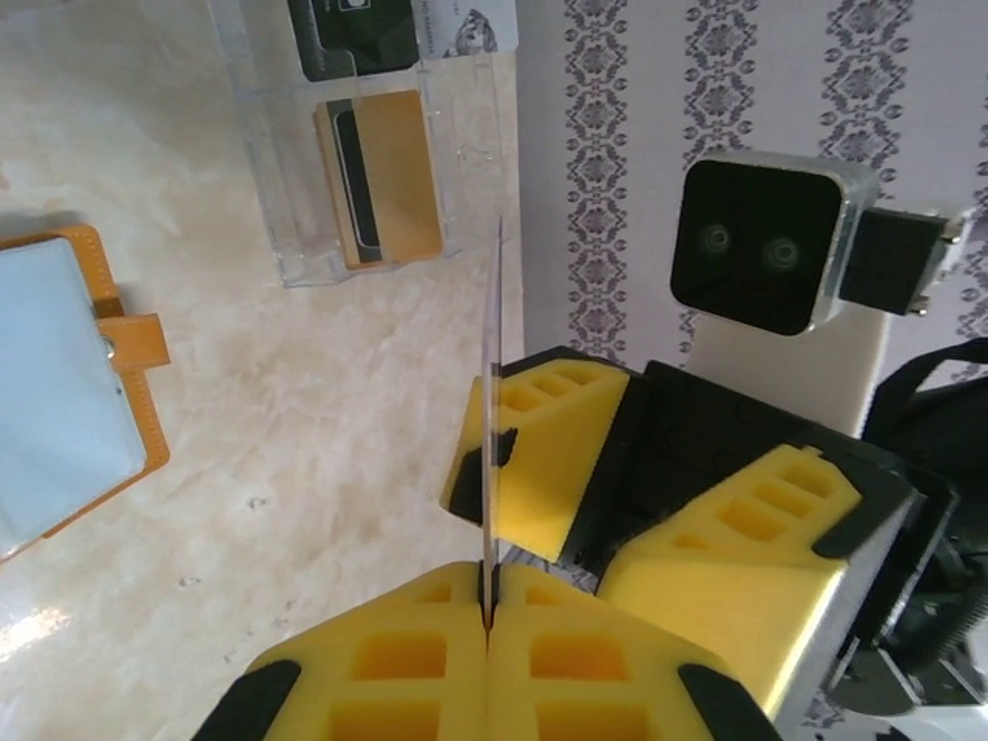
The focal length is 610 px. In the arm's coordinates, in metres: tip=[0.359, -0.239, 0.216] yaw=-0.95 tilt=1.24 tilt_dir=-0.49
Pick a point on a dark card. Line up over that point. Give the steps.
Dark card: at (351, 31)
Going straight down, the gripper lands: left of the image
Error right in the image ≈ 0.169 m
Error up in the image ≈ 0.199 m
Image right, in the arm's axes = (cos(yaw), sin(yaw)) = (cos(-0.95), sin(-0.95)) = (0.582, -0.813)
Image up, in the arm's axes = (-sin(yaw), cos(yaw)) = (0.813, 0.582)
Move = error right · image right + error up · image up = 0.169 · (0.582, -0.813) + 0.199 · (0.813, 0.582) = (0.260, -0.022) m
Goal = tip + move = (0.359, -0.239) + (0.260, -0.022) = (0.619, -0.261) m
Length of the move = √(0.260² + (-0.022)²) = 0.261 m
Already lined up (within 0.02 m)? 0.261 ≥ 0.02, so no
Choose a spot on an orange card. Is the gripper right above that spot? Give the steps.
Orange card: at (400, 178)
Going straight down, the gripper lands: left of the image
Error right in the image ≈ 0.203 m
Error up in the image ≈ 0.135 m
Image right, in the arm's axes = (cos(yaw), sin(yaw)) = (cos(-0.95), sin(-0.95)) = (0.582, -0.813)
Image up, in the arm's axes = (-sin(yaw), cos(yaw)) = (0.813, 0.582)
Move = error right · image right + error up · image up = 0.203 · (0.582, -0.813) + 0.135 · (0.813, 0.582) = (0.228, -0.086) m
Goal = tip + move = (0.359, -0.239) + (0.228, -0.086) = (0.587, -0.325) m
Length of the move = √(0.228² + (-0.086)²) = 0.244 m
Lined up (within 0.02 m)? 0.244 ≥ 0.02, so no
